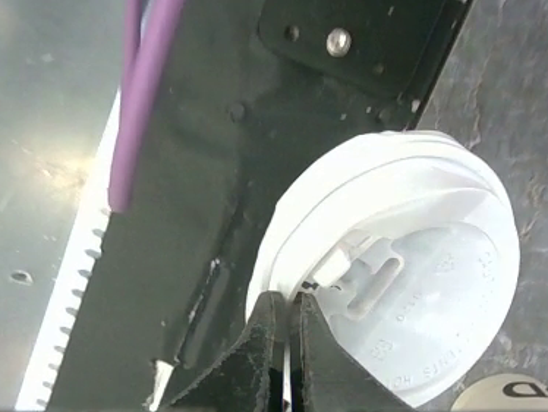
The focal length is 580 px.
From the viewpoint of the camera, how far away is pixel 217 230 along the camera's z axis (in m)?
0.27

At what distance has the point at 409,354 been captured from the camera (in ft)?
0.55

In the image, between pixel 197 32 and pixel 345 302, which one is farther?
pixel 197 32

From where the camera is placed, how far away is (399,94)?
0.829 ft

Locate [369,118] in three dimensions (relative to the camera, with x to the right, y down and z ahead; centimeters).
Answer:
(4.4, -4.0, 26.1)

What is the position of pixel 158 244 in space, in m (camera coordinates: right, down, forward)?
(-0.055, 0.018, 0.275)

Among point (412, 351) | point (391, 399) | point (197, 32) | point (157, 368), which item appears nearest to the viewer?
point (391, 399)

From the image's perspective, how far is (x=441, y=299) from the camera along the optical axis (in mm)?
160

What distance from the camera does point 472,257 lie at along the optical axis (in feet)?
0.50

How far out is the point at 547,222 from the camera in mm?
266

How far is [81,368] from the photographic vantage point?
11.39 inches

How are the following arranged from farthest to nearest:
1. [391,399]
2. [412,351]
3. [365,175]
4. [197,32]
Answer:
[197,32], [412,351], [365,175], [391,399]

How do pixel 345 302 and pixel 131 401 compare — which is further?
pixel 131 401

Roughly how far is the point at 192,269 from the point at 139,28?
0.11 meters

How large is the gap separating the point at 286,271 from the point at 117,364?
7.02 inches

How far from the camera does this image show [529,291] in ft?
0.90

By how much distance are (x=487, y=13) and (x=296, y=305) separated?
0.596 ft

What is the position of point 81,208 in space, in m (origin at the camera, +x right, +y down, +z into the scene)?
(-0.091, 0.002, 0.276)

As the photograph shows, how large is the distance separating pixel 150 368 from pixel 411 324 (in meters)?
0.17

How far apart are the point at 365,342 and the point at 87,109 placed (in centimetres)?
17.5

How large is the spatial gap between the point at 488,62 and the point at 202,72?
12.8cm

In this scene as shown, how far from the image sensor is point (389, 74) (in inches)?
9.84
